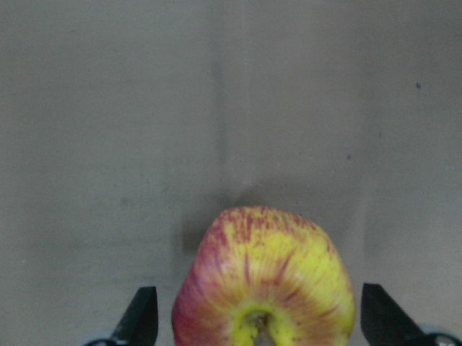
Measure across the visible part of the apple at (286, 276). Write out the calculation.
Physical size ≈ 5.6 cm
Edge pixels: (187, 276), (348, 276)
Size in pixels = 348 - 187 = 161 px
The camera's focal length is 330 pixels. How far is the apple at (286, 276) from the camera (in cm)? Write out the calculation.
Distance = focal length × physical size / size in pixels = 330 × 5.6 / 161 = 11.5 cm
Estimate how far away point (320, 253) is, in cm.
11.3
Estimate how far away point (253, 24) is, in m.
0.158
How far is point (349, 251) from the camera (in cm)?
16.6
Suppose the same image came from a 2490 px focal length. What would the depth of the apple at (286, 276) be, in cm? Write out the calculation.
Distance = focal length × physical size / size in pixels = 2490 × 5.6 / 161 = 86.6 cm
